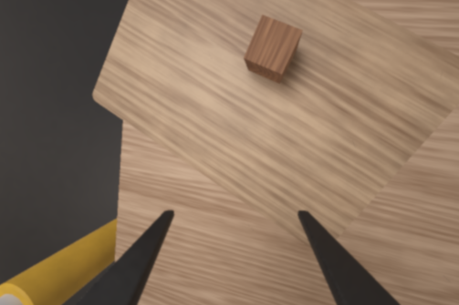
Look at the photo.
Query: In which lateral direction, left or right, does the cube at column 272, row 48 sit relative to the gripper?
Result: right
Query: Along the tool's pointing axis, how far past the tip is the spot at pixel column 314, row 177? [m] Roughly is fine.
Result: 0.10 m
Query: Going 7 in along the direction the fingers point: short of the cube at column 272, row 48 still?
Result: no
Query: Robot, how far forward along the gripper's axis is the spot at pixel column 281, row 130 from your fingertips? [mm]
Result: 116 mm
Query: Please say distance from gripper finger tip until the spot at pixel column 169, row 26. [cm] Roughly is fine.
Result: 22 cm
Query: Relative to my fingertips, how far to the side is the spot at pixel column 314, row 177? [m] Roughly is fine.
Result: right: 0.08 m
